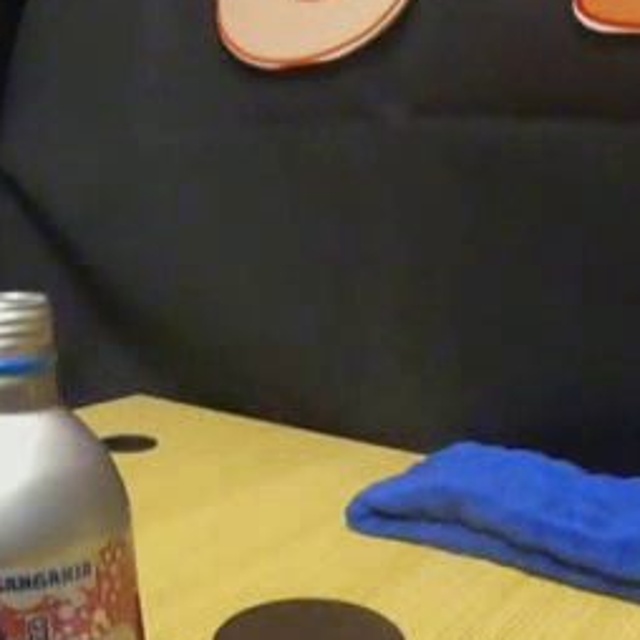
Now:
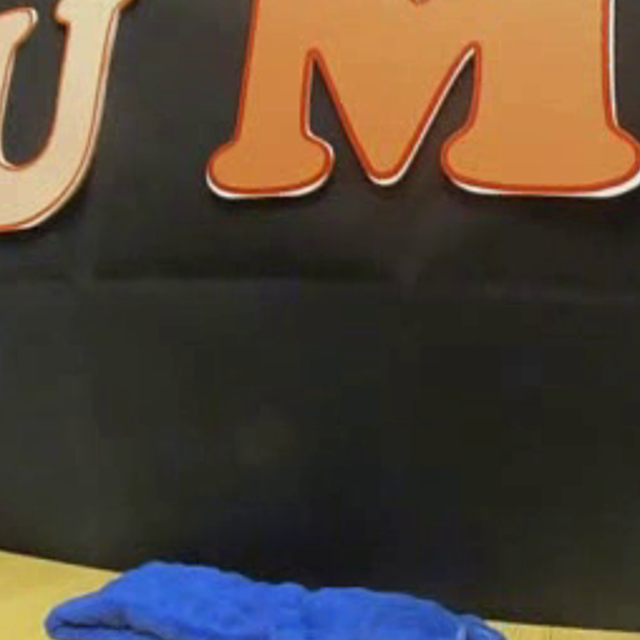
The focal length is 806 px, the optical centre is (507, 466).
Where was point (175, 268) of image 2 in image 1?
[520, 109]
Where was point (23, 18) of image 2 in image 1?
out of view
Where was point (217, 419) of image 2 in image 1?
[572, 286]
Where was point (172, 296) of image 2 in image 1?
[524, 141]
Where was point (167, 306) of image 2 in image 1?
[517, 152]
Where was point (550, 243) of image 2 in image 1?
out of view
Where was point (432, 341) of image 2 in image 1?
out of view
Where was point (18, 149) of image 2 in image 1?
out of view
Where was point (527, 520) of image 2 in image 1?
out of view
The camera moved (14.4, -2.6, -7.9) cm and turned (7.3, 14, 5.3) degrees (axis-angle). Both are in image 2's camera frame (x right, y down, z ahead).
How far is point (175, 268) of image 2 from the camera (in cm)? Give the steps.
Match in image 1: (520, 109)
Lens distortion: too large to triangulate
Depth ≈ 64.0 cm
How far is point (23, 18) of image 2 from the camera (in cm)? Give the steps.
Match in image 1: out of view, so can't triangulate
Depth ≈ 62.2 cm
